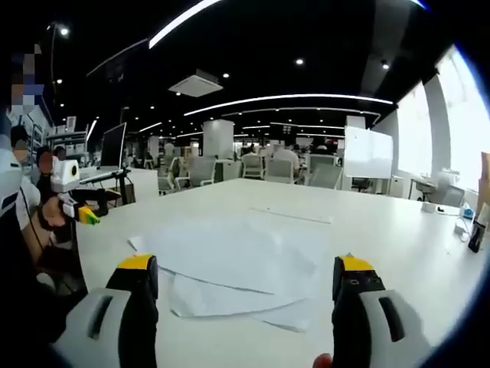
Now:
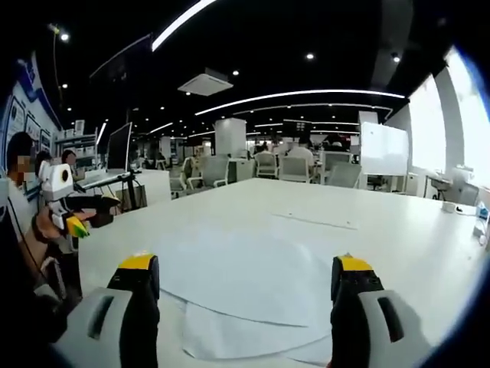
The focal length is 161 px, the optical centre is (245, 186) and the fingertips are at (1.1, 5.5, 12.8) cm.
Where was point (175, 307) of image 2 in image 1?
[164, 277]
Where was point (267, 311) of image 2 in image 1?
[243, 281]
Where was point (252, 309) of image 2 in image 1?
[229, 279]
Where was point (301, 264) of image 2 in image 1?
[280, 250]
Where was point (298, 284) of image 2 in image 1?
[274, 264]
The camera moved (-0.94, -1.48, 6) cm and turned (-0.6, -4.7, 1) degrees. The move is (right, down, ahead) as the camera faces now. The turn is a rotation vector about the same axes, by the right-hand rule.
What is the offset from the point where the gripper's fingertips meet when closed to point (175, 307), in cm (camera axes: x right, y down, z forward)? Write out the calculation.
Same point in image 1: (164, 277)
Lens distortion: too large to triangulate
Estimated depth ≈ 16.8 cm
Right of the camera ≈ -10.1 cm
Down from the camera ≈ 17.5 cm
From the fingertips = (right, down, depth) - fingertips = (-10.1, 17.5, 16.8) - (1.1, 5.5, 12.8) = (-11.2, 12.0, 4.0) cm
Is that point where the fingertips would close? no
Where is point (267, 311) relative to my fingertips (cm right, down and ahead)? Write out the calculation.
Same point in image 1: (243, 281)
Lens distortion: too large to triangulate
Estimated depth ≈ 16.9 cm
Right of the camera ≈ 3.0 cm
Down from the camera ≈ 17.1 cm
From the fingertips = (right, down, depth) - fingertips = (3.0, 17.1, 16.9) - (1.1, 5.5, 12.8) = (1.9, 11.6, 4.1) cm
Is that point where the fingertips would close? no
